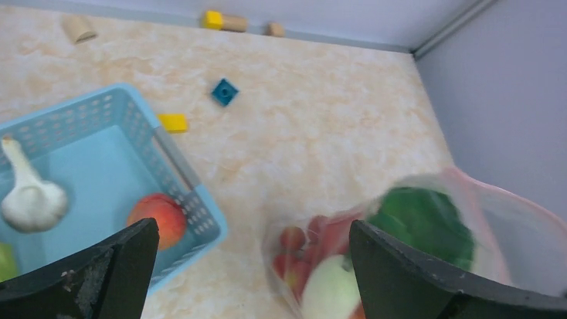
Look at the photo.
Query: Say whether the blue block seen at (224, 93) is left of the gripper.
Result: yes
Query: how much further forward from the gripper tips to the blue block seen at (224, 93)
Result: Around 0.355 m forward.
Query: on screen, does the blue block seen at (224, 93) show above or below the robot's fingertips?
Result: In the frame, the blue block seen at (224, 93) is above the robot's fingertips.
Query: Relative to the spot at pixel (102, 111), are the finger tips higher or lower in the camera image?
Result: In the camera image, the finger tips appear lower than the spot at pixel (102, 111).
